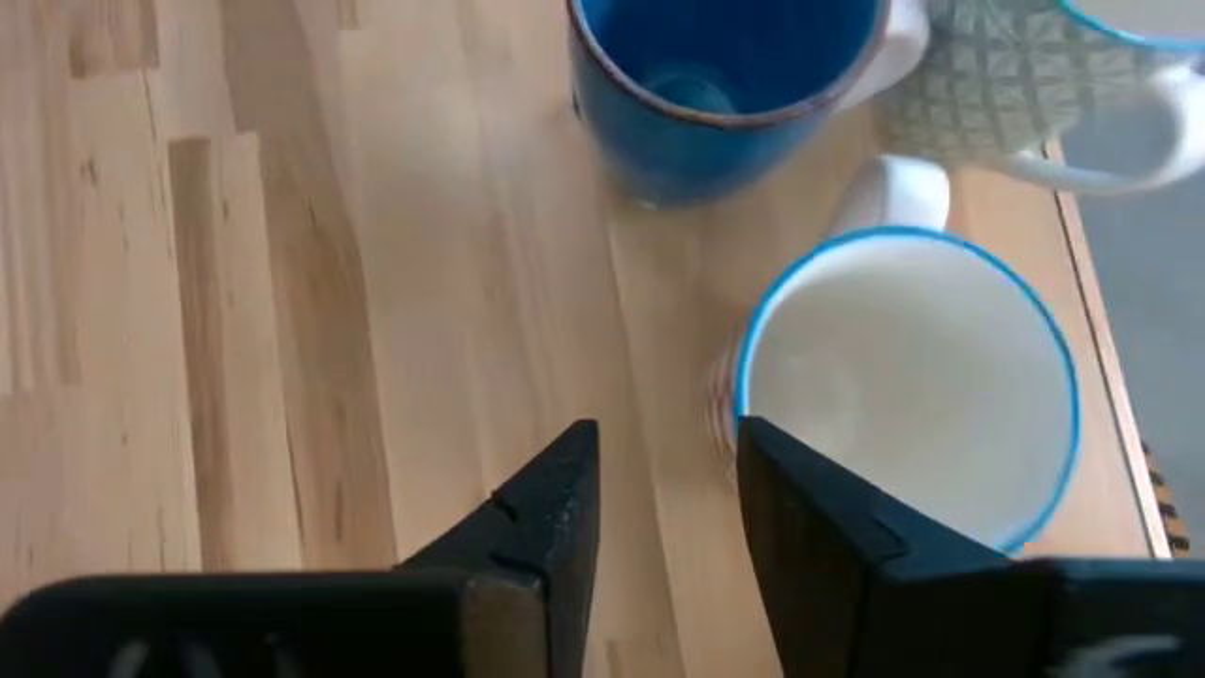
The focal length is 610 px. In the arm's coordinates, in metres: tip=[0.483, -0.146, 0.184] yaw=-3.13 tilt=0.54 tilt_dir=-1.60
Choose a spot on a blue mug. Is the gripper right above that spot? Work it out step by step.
Blue mug: at (825, 55)
Spot straight below the gripper: (627, 448)
Offset right in the picture: about 0.053 m
Offset up in the picture: about 0.113 m
Picture right, in the arm's axes = (cos(yaw), sin(yaw)) = (cos(-3.13), sin(-3.13)) = (-1.000, -0.012)
Picture up, in the arm's axes = (-sin(yaw), cos(yaw)) = (0.012, -1.000)
Move = offset right * picture right + offset up * picture up = 0.053 * (-1.000, -0.012) + 0.113 * (0.012, -1.000) = (-0.052, -0.114) m
New position = tip + move = (0.483, -0.146) + (-0.052, -0.114) = (0.431, -0.260) m
Length of the move = sqrt((-0.052)^2 + (-0.114)^2) = 0.125 m
Lined up (within 0.02 m)? 0.125 >= 0.02, so no
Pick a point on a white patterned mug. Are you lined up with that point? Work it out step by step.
White patterned mug: at (1036, 63)
Spot straight below the gripper: (627, 448)
Offset right in the picture: about 0.113 m
Offset up in the picture: about 0.110 m
Picture right, in the arm's axes = (cos(yaw), sin(yaw)) = (cos(-3.13), sin(-3.13)) = (-1.000, -0.012)
Picture up, in the arm's axes = (-sin(yaw), cos(yaw)) = (0.012, -1.000)
Move = offset right * picture right + offset up * picture up = 0.113 * (-1.000, -0.012) + 0.110 * (0.012, -1.000) = (-0.112, -0.111) m
New position = tip + move = (0.483, -0.146) + (-0.112, -0.111) = (0.371, -0.257) m
Length of the move = sqrt((-0.112)^2 + (-0.111)^2) = 0.158 m
Lined up (within 0.02 m)? 0.158 >= 0.02, so no
